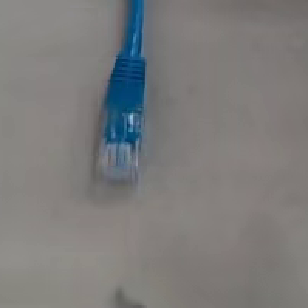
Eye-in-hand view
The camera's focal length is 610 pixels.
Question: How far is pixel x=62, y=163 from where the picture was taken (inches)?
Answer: 6.5in.

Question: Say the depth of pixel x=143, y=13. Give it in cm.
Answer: 19.3cm or so.

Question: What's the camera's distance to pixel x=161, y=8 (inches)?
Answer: Somewhere near 7.8in.

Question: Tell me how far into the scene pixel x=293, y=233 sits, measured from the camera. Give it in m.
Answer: Roughly 0.151m from the viewpoint.

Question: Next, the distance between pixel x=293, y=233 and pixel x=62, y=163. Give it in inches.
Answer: It comes to 2.5in.

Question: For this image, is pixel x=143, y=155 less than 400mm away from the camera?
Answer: yes

